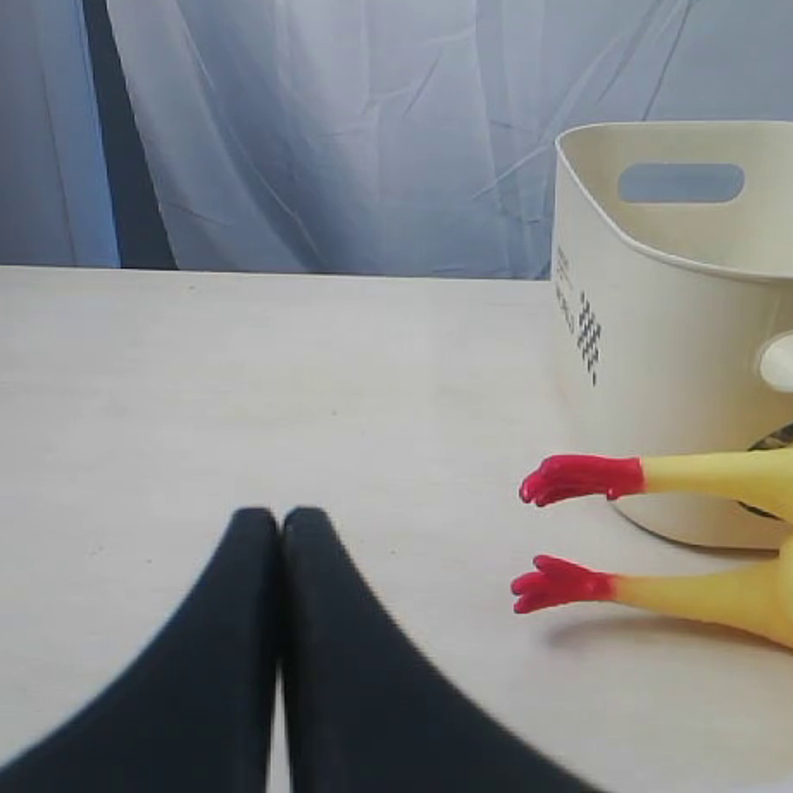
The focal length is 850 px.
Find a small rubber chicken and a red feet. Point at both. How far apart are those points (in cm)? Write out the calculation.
Small rubber chicken: at (776, 599), depth: about 32.9 cm
Red feet: at (561, 581), depth: about 34.4 cm
Offset across the image: about 7.7 cm
Depth offset = 34.4 - 32.9 = 1.5 cm
Distance = sqrt(offset across the image^2 + depth offset^2) = sqrt(7.7^2 + 1.5^2) = 7.8 cm
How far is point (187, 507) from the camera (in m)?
0.44
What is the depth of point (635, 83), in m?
0.72
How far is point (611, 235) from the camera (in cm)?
39.2
